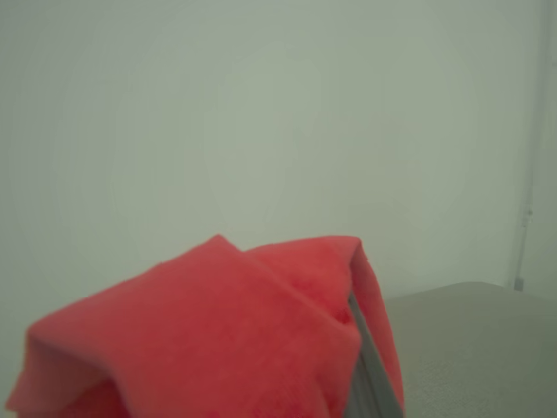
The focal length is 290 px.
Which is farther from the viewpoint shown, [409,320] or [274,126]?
[274,126]

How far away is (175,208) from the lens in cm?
67.9

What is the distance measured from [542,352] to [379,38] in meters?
0.813

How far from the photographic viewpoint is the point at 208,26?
64.4 centimetres

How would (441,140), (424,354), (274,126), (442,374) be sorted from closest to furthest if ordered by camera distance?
1. (442,374)
2. (424,354)
3. (274,126)
4. (441,140)

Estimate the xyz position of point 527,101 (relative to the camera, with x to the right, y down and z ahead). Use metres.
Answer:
(0.855, -0.374, 0.908)

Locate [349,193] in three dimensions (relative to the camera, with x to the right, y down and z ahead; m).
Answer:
(0.210, -0.048, 0.843)

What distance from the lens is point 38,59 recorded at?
0.555m

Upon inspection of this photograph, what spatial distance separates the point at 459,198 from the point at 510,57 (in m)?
0.475

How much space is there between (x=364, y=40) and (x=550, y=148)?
722 mm

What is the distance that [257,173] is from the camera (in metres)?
0.733

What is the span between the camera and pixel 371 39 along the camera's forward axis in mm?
770

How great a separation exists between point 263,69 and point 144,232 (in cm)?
46.0

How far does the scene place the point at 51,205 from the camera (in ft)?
1.943

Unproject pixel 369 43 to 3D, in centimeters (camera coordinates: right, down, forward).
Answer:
(24.6, -44.7, 77.9)

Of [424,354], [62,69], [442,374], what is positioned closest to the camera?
[442,374]

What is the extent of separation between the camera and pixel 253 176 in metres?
0.731

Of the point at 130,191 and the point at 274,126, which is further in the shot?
the point at 274,126

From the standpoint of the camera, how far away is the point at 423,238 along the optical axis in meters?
0.985

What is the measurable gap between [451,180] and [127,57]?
0.954 m

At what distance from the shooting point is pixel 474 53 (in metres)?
0.829

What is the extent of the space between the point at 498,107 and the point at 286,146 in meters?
0.738

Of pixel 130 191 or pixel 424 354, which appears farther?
pixel 130 191
